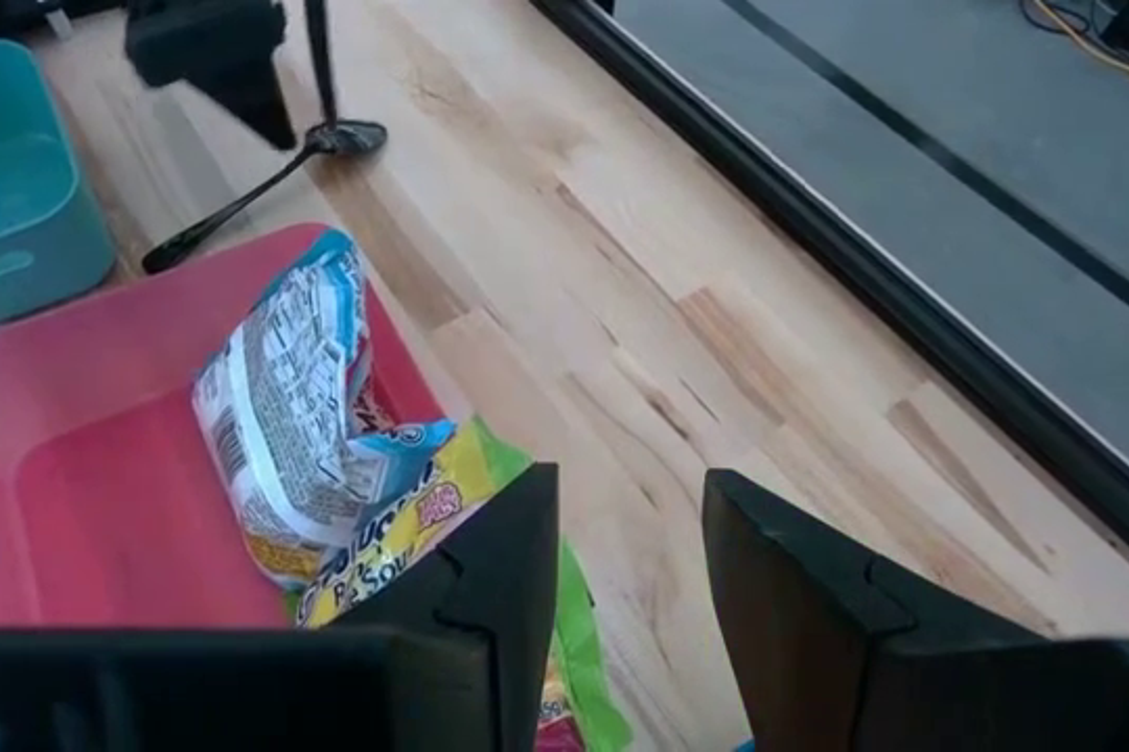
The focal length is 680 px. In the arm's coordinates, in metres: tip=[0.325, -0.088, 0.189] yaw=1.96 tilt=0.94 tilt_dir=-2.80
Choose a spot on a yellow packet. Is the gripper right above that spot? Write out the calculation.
Yellow packet: at (479, 462)
Where the gripper would land: (586, 633)
Error right in the picture ≈ -0.033 m
Error up in the picture ≈ 0.056 m
Picture right, in the arm's axes = (cos(yaw), sin(yaw)) = (cos(1.96), sin(1.96)) = (-0.379, 0.925)
Picture up, in the arm's axes = (-sin(yaw), cos(yaw)) = (-0.925, -0.379)
Move = error right × picture right + error up × picture up = -0.033 × (-0.379, 0.925) + 0.056 × (-0.925, -0.379) = (-0.039, -0.052) m
Goal = tip + move = (0.325, -0.088) + (-0.039, -0.052) = (0.286, -0.140) m
Length of the move = √((-0.039)² + (-0.052)²) = 0.065 m
Lined up (within 0.02 m)? 0.065 ≥ 0.02, so no
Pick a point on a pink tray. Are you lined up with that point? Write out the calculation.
Pink tray: at (72, 525)
Where the gripper would land: (586, 633)
Error right in the picture ≈ -0.218 m
Error up in the picture ≈ 0.066 m
Picture right, in the arm's axes = (cos(yaw), sin(yaw)) = (cos(1.96), sin(1.96)) = (-0.379, 0.925)
Picture up, in the arm's axes = (-sin(yaw), cos(yaw)) = (-0.925, -0.379)
Move = error right × picture right + error up × picture up = -0.218 × (-0.379, 0.925) + 0.066 × (-0.925, -0.379) = (0.022, -0.227) m
Goal = tip + move = (0.325, -0.088) + (0.022, -0.227) = (0.347, -0.315) m
Length of the move = √(0.022² + (-0.227)²) = 0.228 m
Lined up (within 0.02 m)? 0.228 ≥ 0.02, so no
